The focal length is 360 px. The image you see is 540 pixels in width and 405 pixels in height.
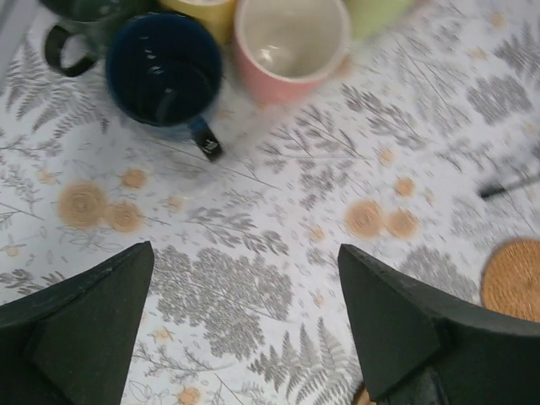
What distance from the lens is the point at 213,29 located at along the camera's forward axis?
0.959 feet

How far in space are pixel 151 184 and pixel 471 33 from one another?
1.222ft

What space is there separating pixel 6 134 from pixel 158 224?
16.6 centimetres

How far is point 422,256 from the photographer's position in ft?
1.27

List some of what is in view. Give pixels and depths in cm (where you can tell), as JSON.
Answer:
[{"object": "dark green mug", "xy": [89, 10]}, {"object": "pink mug", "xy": [291, 42], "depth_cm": 34.7}, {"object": "navy mug", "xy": [164, 72], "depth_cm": 34.0}]

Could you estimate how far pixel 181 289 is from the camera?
350mm

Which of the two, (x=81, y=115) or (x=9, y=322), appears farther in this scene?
(x=81, y=115)

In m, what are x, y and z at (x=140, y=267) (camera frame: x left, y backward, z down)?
(0.048, -0.132, 0.024)

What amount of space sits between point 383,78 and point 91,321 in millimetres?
372

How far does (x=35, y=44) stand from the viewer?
33.4 centimetres

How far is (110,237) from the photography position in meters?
0.34

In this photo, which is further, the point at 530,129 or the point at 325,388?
the point at 530,129

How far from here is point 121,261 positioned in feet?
0.38

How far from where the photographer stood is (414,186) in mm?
387

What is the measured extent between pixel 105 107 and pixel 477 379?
36.2 cm

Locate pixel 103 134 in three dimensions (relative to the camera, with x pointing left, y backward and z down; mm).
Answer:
(161, -342, -66)

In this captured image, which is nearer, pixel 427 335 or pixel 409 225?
pixel 427 335

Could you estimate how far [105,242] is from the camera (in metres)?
0.34
